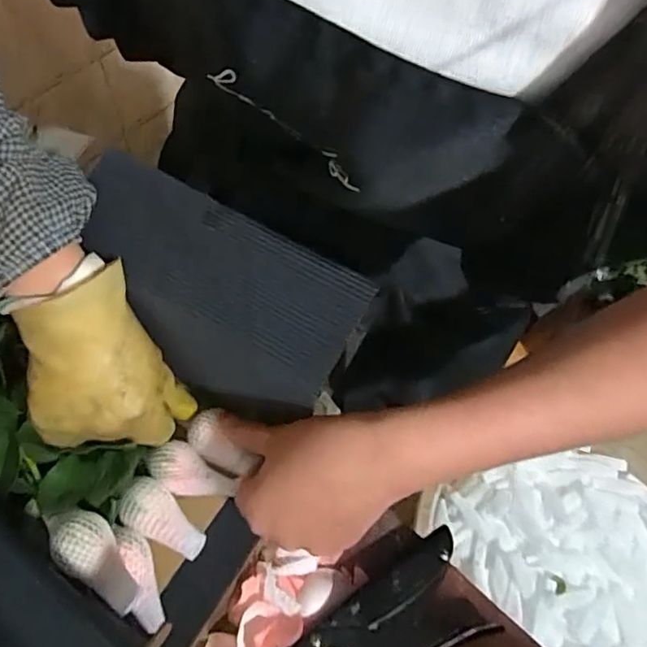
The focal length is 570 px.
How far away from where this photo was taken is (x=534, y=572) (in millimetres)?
997

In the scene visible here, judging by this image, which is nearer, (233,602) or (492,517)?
(233,602)

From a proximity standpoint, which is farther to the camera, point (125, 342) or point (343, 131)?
point (125, 342)

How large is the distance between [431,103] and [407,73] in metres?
0.014

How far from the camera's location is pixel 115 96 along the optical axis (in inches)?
52.43

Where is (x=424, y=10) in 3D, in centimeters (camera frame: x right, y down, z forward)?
(3.3, -10.5, 18.5)

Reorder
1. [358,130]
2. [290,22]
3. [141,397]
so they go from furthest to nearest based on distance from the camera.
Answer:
[141,397] > [358,130] > [290,22]

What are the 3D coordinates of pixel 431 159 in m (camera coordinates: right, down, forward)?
(0.040, -0.065, 0.223)

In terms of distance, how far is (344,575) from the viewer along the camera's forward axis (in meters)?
0.455

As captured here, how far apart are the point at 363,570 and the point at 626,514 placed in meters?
0.801

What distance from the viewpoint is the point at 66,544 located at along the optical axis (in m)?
0.331

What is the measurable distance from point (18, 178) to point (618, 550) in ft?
3.537

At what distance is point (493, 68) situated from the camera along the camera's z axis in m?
0.190

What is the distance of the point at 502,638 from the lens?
44.4cm

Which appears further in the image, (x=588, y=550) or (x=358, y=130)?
(x=588, y=550)

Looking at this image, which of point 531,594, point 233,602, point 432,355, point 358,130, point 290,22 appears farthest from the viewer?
point 531,594

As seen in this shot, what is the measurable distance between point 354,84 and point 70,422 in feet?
0.858

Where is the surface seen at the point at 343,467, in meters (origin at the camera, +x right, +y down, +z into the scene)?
(0.008, 0.077, 0.328)

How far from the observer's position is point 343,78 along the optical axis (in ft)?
0.666

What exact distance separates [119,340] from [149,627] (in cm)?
17.2

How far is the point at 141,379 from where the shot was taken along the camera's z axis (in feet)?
1.160

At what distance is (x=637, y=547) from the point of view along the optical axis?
105.2 cm

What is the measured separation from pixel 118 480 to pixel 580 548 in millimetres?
889
